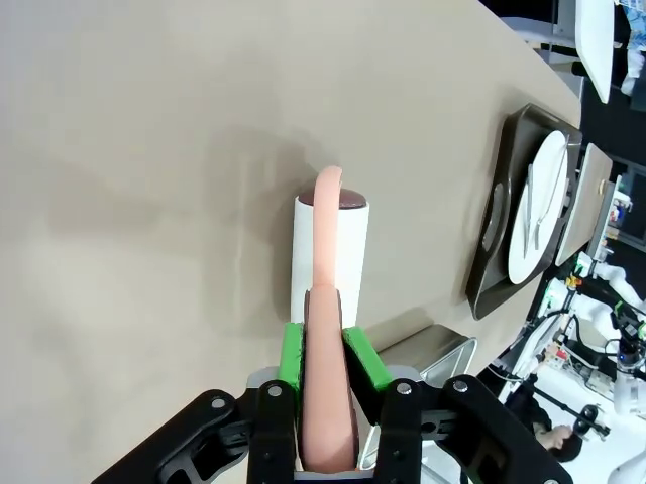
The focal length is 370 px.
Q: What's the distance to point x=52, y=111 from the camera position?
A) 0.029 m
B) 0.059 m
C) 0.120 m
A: C
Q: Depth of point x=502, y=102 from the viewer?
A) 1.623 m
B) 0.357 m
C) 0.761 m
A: B
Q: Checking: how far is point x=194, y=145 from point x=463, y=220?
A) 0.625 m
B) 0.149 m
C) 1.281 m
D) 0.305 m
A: D
